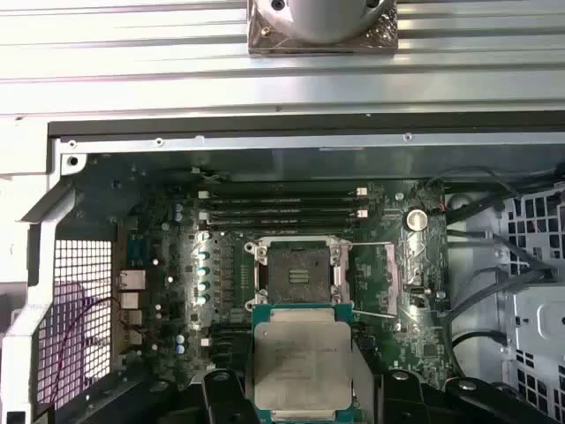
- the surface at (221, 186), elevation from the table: 21 millimetres
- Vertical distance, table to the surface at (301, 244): 18 millimetres
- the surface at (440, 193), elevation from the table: 19 millimetres
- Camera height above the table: 355 millimetres
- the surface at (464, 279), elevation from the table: 0 millimetres
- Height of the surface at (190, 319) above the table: 17 millimetres
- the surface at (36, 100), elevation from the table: 0 millimetres
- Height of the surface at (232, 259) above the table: 18 millimetres
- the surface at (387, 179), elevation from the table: 18 millimetres
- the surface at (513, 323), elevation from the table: 94 millimetres
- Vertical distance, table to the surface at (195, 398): 247 millimetres
